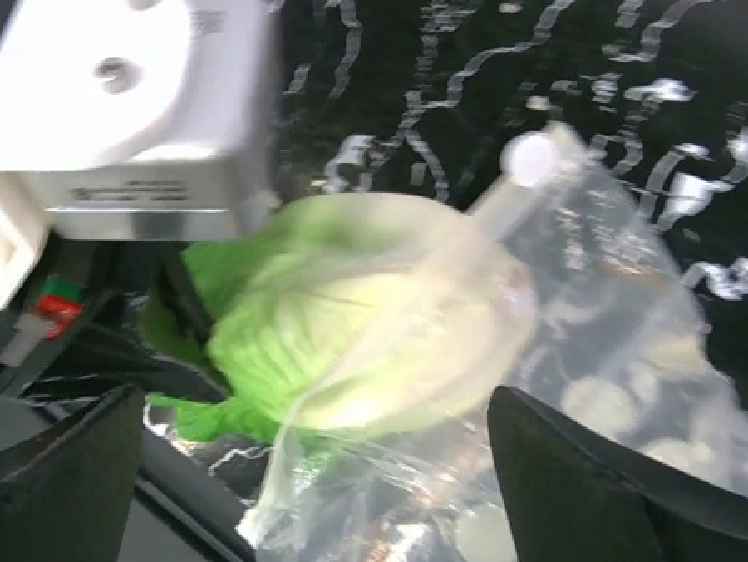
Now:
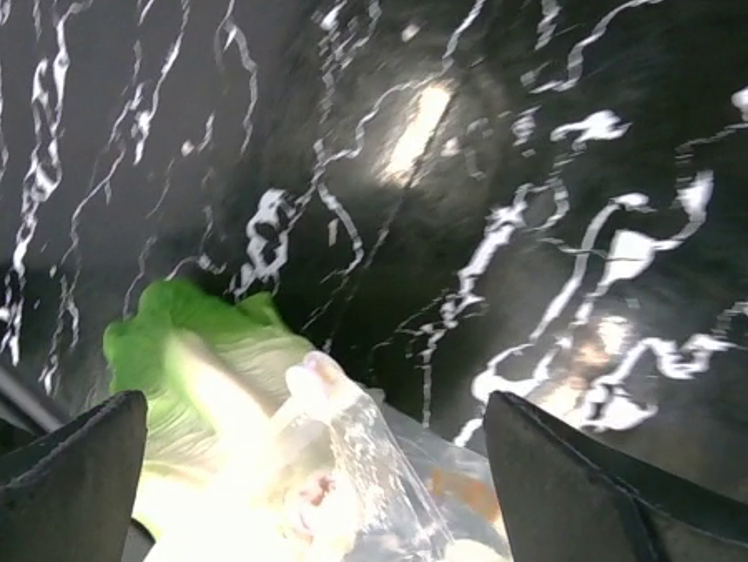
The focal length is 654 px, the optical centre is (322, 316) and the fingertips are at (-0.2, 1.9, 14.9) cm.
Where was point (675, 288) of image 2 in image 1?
[726, 221]
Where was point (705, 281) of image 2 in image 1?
out of view
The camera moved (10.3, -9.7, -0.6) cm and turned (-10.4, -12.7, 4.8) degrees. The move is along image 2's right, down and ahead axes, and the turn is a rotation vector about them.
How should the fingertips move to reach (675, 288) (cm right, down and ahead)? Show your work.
In image 1: (726, 221)
Lens distortion: small
Corrected for the turn = (726, 221) rotated by (10.4, 12.7, -4.8) degrees = (977, 12)
Disparity in x = 977 − 675 = 302 px
Pixels from centre = 977 − 322 = 655 px
Depth = (focal length × move right − pixels from centre × move ahead) ÷ disparity = (654 × 10.3 − 655 × (-0.6)) ÷ 302 = (6736.2 − (-393)) ÷ 302 = 7129.2 ÷ 302 = 23.6 cm
Right of the camera ≈ 12.9 cm
Down from the camera ≈ -1.0 cm
Offset = (right, down, depth) − fingertips = (12.9, -1.0, 23.6) − (-0.2, 1.9, 14.9) = (13.1, -2.9, 8.7) cm
If I closed now, would that point be between the fingertips? no
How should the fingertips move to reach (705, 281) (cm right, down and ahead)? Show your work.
In image 1: out of view, so can't triangulate
Estimated depth ≈ 22.9 cm
Right of the camera ≈ 13.6 cm
Down from the camera ≈ -1.2 cm
Offset = (right, down, depth) − fingertips = (13.6, -1.2, 22.9) − (-0.2, 1.9, 14.9) = (13.8, -3.1, 8.0) cm
If I closed now, would that point be between the fingertips? no
